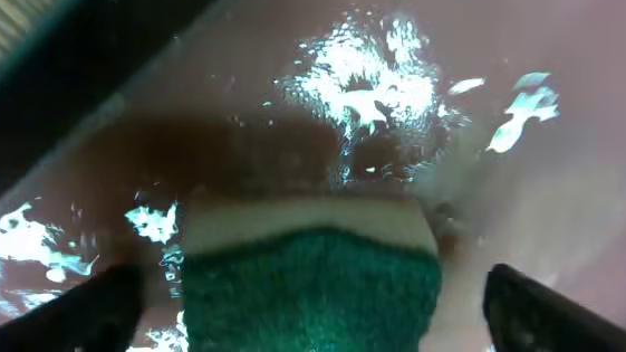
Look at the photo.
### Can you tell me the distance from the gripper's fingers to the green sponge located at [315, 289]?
2.2 cm

